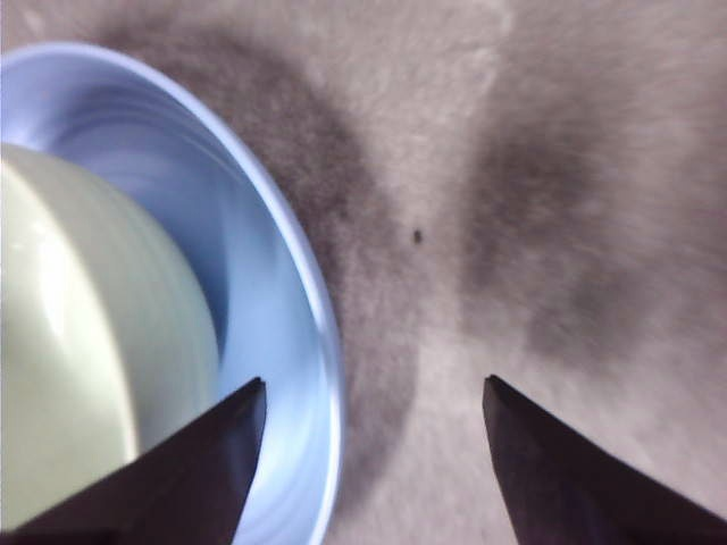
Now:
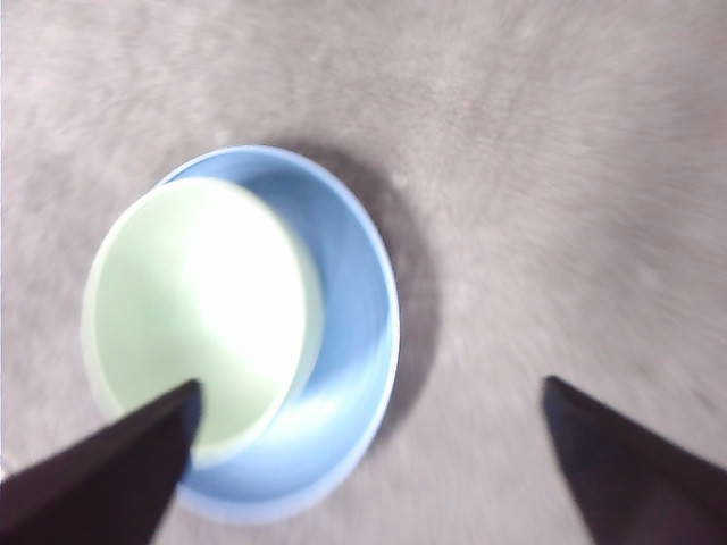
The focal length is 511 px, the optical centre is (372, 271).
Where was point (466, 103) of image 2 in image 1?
out of view
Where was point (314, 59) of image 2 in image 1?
out of view
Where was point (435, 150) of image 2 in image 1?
out of view
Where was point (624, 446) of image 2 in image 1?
on the gripper
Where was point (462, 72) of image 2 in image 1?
out of view
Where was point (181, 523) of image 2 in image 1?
out of view
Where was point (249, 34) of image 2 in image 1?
out of view
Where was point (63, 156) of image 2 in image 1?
out of view
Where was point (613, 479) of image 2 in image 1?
on the gripper
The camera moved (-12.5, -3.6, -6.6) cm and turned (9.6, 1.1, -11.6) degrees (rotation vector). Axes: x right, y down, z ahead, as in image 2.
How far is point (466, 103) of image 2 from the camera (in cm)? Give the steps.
Match in image 1: out of view, so can't triangulate
Estimated depth: about 25.0 cm
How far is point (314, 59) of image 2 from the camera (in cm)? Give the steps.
Match in image 1: out of view, so can't triangulate
Estimated depth: about 28.8 cm
